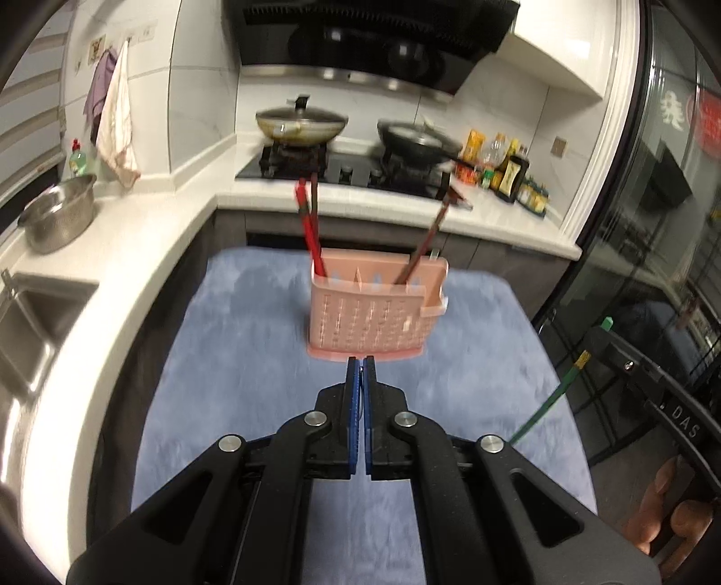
Let me check the distance from the pink caddy at (376, 311) to the blue mat at (253, 360). (in cm) Roughly is fine. 19 cm.
In this picture, how far from the camera is the pink caddy at (376, 311), in cm? Roughly is fine. 34 cm.
What's the range from the camera to the surface at (427, 114), in cm? Roughly is fine. 102 cm.
is the blue mat at (253, 360) further away than 80 cm from cam No.
For this image, determine the depth of the surface at (175, 372). (in cm) Roughly is fine. 32 cm.
Roughly how far is the surface at (565, 267) from the surface at (431, 525) in the actual scene, in cm? Roughly is fine. 124 cm.
Tell me how far into the scene the surface at (565, 267) sits, measured from the camera. (in cm) Roughly is fine. 94 cm.
For my depth test, please say which of the surface at (565, 184) and the surface at (158, 113) is the farther object. The surface at (565, 184).
